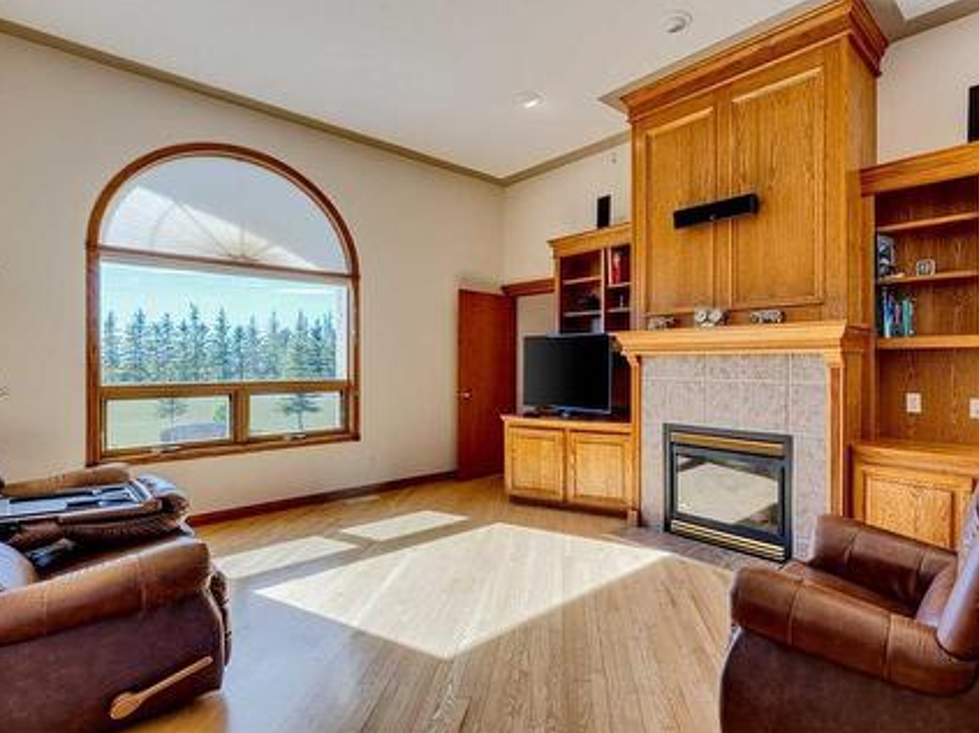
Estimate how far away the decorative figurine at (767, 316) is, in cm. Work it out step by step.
Edges: (750, 316), (785, 316)
Physical size ≈ 22.7 cm
Size in the image = 785 - 750 = 35 px
Focal length ≈ 540 px
Distance from the camera = focal length × physical size / size in the image = 540 × 22.7 / 35 = 350.2 cm
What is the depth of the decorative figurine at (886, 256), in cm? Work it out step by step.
Edges: (882, 233), (883, 278)
Physical size ≈ 28.9 cm
Size in the image = √((883 - 882)² + (278 - 233)²) = 45 px
Distance from the camera = focal length × physical size / size in the image = 540 × 28.9 / 45 = 346.8 cm
